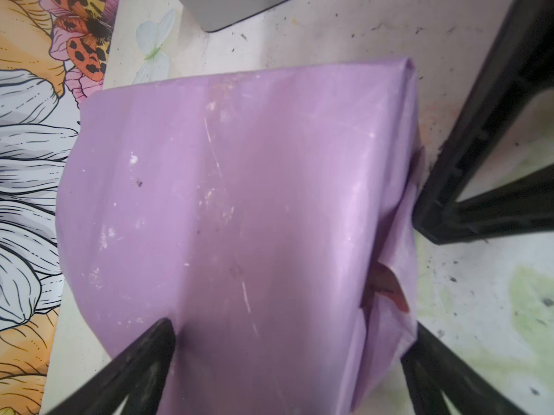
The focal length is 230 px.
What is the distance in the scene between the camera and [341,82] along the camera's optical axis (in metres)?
0.067

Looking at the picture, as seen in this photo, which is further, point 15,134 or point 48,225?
point 48,225

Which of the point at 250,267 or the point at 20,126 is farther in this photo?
the point at 20,126

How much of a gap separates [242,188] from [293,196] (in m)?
0.021

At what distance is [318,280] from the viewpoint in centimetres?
6.6

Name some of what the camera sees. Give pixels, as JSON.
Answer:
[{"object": "paper", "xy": [392, 272]}]

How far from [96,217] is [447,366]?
0.170m

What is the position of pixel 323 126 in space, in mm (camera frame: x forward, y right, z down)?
(69, 14, -23)

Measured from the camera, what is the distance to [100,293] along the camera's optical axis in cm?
12.6

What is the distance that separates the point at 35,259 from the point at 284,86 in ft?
1.406

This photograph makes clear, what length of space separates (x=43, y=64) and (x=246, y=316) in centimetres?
44.4

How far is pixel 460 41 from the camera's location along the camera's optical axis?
0.396 feet

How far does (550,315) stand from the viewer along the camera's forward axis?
9.4 cm

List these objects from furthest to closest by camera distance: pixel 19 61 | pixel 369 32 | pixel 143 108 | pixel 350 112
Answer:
pixel 19 61 > pixel 369 32 > pixel 143 108 > pixel 350 112

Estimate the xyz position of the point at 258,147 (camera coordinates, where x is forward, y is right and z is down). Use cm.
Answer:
(8.2, -0.6, -2.0)

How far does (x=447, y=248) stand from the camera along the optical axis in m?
0.115

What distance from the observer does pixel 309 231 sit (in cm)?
6.8

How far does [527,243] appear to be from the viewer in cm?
10.0
